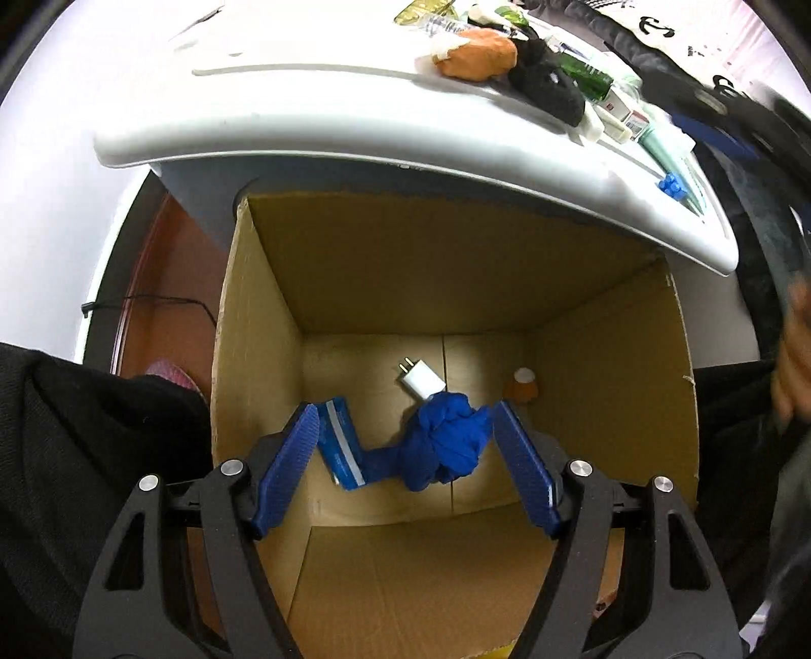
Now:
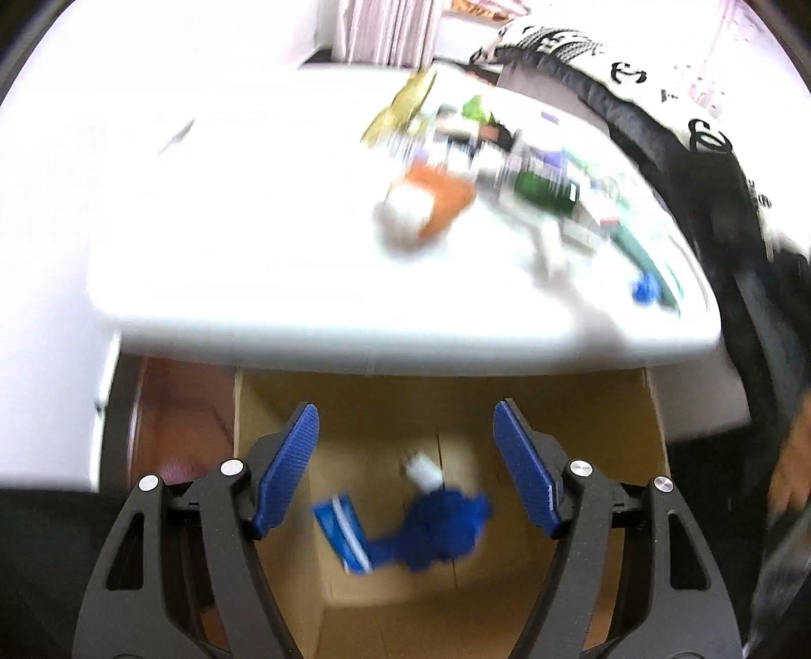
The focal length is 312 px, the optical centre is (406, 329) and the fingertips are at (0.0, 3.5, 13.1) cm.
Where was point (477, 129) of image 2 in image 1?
[509, 24]
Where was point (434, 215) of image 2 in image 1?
[477, 53]
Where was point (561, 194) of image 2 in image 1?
[596, 75]
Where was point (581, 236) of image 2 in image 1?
[612, 118]
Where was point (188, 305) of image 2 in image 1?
[203, 108]
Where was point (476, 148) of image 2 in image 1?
[510, 32]
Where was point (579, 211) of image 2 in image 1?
[610, 97]
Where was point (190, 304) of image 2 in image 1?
[205, 107]
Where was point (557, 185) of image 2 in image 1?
[592, 67]
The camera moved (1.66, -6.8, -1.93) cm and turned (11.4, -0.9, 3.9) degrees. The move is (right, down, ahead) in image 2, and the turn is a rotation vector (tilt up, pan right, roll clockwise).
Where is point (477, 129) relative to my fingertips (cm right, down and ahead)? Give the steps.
In image 1: (509, 24)
Lens distortion: too large to triangulate
Estimated depth ≈ 24.6 cm
Right of the camera ≈ 6.7 cm
Down from the camera ≈ -19.1 cm
From the fingertips = (right, down, depth) - fingertips = (6.7, -19.1, 24.6) - (0.0, 3.5, 13.1) = (6.7, -22.6, 11.5) cm
Between the fingers? no
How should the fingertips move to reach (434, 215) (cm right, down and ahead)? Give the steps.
In image 1: (477, 53)
Lens distortion: too large to triangulate
Estimated depth ≈ 16.8 cm
Right of the camera ≈ 1.6 cm
Down from the camera ≈ -6.5 cm
From the fingertips = (right, down, depth) - fingertips = (1.6, -6.5, 16.8) - (0.0, 3.5, 13.1) = (1.6, -10.0, 3.7) cm
Between the fingers? no
